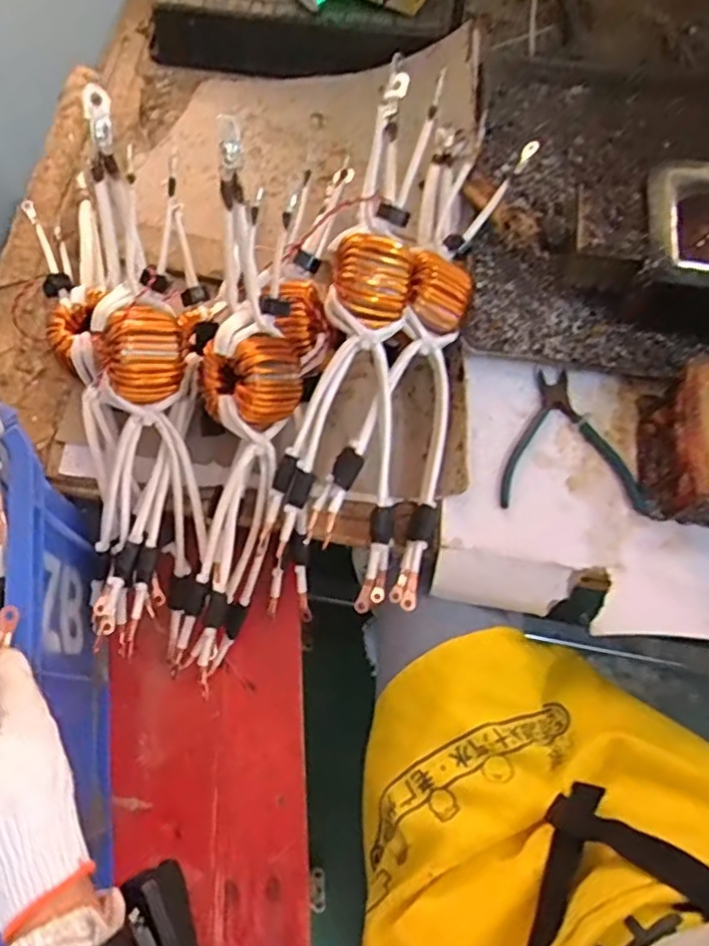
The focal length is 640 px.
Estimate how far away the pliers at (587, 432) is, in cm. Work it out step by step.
Opposite edges: (499, 506), (654, 506)
Actual size parallel to the image plane ≈ 14.1 cm
Size in pixels = 654 − 499 = 155 px
Depth = focal length × actual size ÷ size in pixels = 640 × 14.1 ÷ 155 = 58.2 cm
